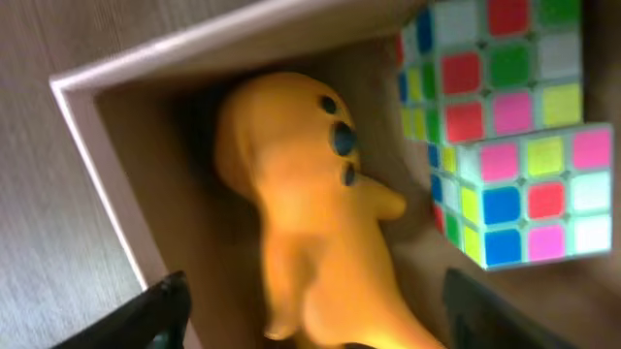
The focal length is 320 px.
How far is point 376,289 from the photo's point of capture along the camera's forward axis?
143 millimetres

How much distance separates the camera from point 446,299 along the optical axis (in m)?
0.092

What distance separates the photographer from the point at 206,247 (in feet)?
0.478

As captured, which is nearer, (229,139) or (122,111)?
(122,111)

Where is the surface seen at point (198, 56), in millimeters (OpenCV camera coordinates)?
(-35, -37, 99)

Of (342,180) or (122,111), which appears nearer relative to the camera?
(122,111)

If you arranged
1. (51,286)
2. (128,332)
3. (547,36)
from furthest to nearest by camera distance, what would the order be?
(51,286), (547,36), (128,332)

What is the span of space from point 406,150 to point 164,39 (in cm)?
15.4

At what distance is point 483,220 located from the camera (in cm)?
13.5

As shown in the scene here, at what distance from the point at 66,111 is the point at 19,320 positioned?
21.0 centimetres

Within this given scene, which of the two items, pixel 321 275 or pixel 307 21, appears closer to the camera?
pixel 307 21

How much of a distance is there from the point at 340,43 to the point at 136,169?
0.112 metres

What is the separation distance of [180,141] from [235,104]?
41 mm

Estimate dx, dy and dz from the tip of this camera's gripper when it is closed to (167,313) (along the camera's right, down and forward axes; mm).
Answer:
(-36, 1, -14)

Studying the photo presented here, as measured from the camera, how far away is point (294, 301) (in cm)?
14.0

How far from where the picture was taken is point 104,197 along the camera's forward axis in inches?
3.51

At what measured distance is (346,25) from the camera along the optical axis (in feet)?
0.394

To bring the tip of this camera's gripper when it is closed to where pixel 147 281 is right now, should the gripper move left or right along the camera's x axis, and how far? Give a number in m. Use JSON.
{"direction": "left", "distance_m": 0.048}

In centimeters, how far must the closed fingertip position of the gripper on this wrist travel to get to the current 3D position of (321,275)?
4.9

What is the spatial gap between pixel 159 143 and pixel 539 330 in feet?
0.447

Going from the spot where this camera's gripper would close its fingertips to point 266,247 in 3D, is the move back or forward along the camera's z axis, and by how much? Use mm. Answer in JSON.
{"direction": "forward", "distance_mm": 48}

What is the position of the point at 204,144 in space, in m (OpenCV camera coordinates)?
(-0.059, -0.016, 0.178)

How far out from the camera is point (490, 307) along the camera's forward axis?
70mm

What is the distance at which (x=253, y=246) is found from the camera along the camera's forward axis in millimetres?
189

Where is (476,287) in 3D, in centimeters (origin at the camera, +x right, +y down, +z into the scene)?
(4.3, 2.9, 7.9)

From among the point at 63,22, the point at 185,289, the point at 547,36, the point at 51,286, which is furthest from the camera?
the point at 51,286

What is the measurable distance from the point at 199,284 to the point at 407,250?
0.127 meters
